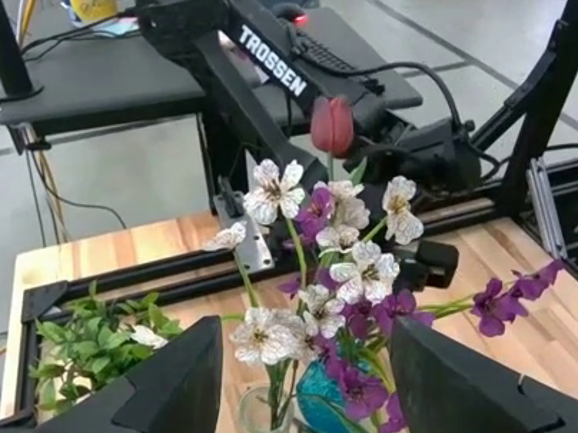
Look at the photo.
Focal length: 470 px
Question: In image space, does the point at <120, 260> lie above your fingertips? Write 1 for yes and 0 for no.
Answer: 1

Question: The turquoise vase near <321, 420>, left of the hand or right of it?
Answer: right

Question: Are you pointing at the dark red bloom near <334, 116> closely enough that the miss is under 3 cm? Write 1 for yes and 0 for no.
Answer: 0

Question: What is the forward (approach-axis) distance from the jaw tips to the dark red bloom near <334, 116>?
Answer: 15.6 in

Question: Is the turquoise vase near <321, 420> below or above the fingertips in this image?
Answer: below

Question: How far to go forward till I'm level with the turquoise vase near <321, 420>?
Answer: 12.2 in

